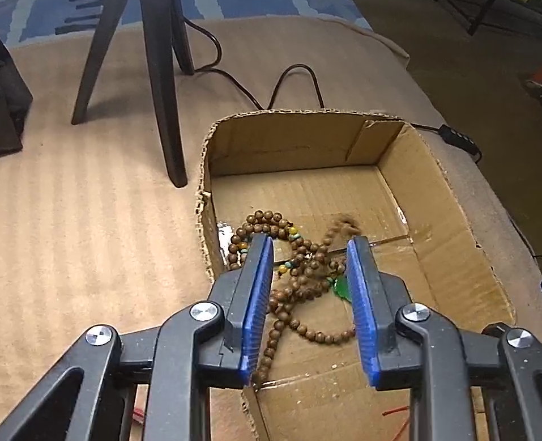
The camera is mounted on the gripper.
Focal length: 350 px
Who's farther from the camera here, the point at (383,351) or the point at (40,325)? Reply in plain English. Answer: The point at (40,325) is farther.
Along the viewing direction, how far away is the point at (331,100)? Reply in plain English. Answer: The camera is 351 millimeters from the point at (331,100).
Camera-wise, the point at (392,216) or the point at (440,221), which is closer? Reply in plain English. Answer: The point at (440,221) is closer to the camera.
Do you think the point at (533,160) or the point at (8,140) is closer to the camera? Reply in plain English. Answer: It's the point at (8,140).
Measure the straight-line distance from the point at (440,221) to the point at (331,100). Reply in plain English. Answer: Roughly 180 millimeters in a straight line.
